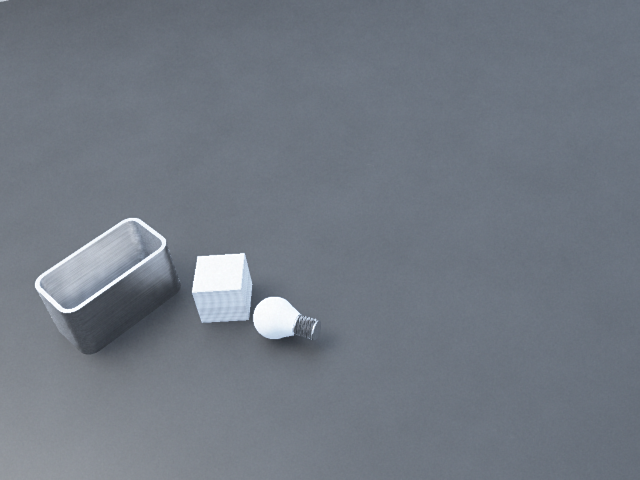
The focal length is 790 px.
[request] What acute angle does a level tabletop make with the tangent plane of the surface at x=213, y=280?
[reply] 0 degrees
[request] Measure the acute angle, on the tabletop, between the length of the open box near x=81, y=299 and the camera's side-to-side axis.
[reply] 45 degrees
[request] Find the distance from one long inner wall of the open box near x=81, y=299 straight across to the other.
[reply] 40 mm
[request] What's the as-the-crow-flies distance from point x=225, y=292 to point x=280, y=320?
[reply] 42 mm
